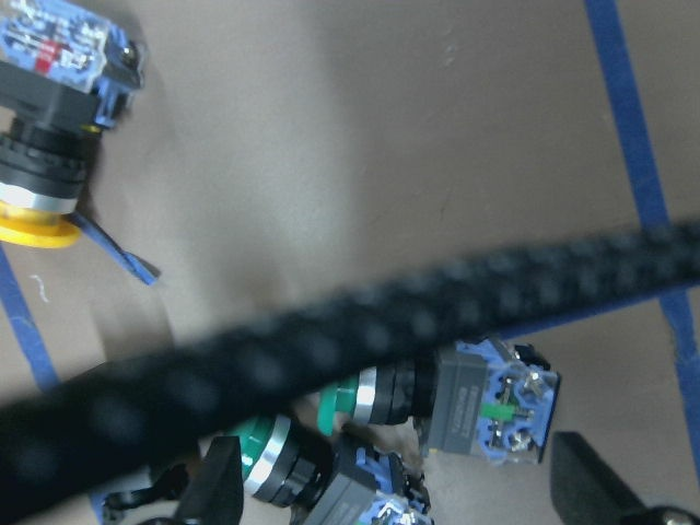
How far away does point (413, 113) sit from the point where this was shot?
It's 17.9 centimeters away.

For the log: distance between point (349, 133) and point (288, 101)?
2.5 centimeters

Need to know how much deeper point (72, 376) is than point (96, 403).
Roughly 2.9 centimeters farther from the camera.

